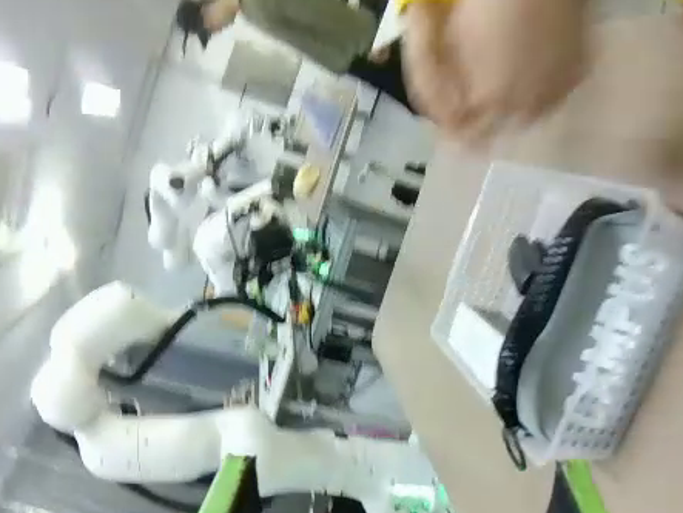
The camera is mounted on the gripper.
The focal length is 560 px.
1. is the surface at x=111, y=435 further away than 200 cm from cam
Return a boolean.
False
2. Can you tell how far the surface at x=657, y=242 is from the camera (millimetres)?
Roughly 351 mm.
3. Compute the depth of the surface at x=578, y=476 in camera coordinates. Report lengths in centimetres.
Roughly 11.6 cm.
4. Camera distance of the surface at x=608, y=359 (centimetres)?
Roughly 37.6 cm.
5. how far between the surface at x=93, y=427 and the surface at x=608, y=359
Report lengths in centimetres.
Roughly 88.9 cm.
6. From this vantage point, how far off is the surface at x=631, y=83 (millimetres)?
Roughly 519 mm.
